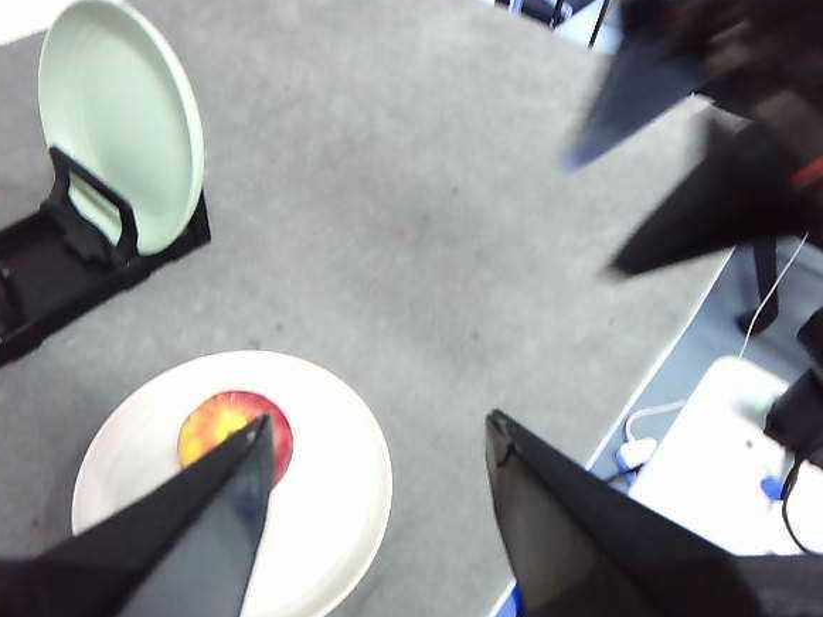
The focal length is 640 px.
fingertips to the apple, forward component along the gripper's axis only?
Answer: Approximately 270 millimetres.
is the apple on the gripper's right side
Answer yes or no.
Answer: no
